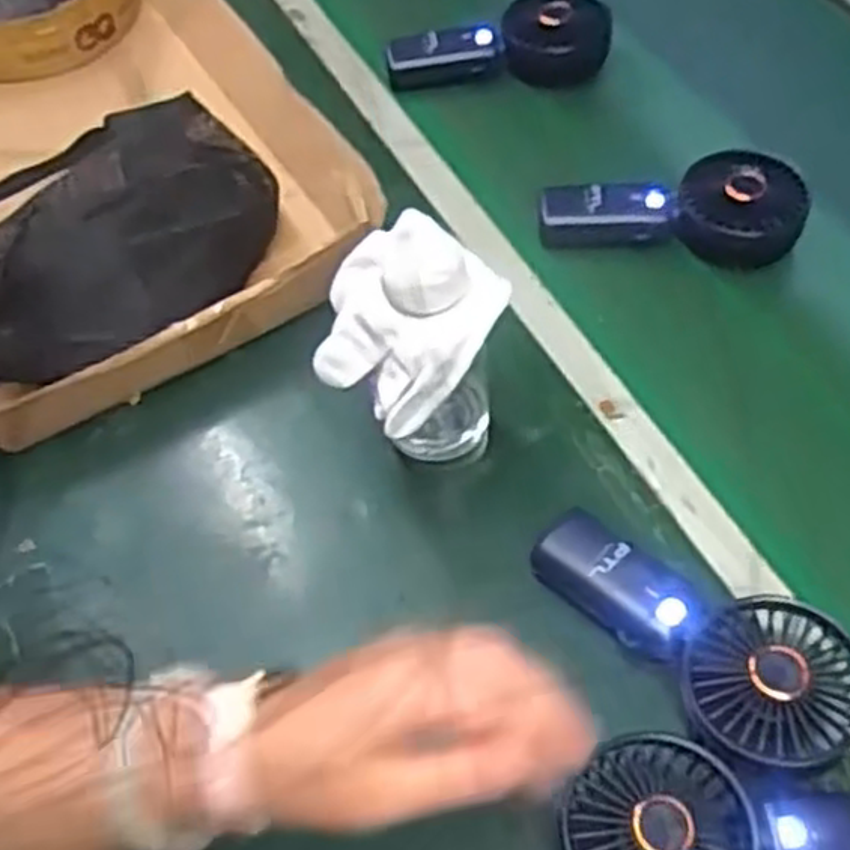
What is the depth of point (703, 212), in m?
0.70
